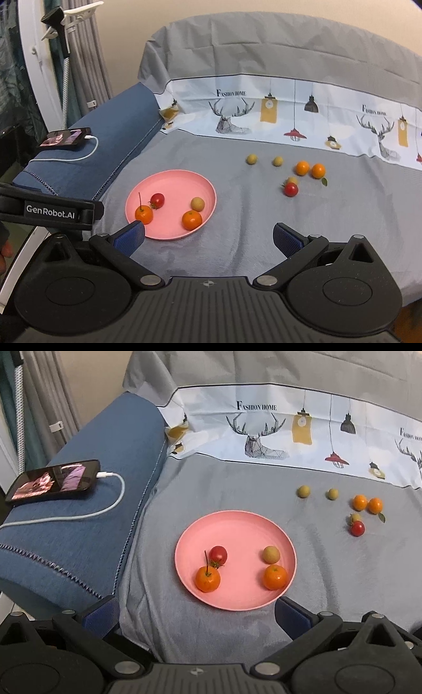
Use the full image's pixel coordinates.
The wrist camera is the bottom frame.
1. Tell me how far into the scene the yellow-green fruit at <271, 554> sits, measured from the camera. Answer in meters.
It's roughly 0.390 m from the lens.
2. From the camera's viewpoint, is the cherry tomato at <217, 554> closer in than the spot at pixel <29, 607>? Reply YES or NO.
NO.
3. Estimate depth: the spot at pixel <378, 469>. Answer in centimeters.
Maybe 59.7 cm.
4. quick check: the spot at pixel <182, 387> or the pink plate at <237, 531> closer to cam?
the pink plate at <237, 531>
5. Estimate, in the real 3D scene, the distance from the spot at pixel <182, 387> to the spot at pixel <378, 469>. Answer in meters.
The distance is about 0.644 m.
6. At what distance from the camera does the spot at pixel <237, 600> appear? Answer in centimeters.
It's roughly 34.9 cm from the lens.
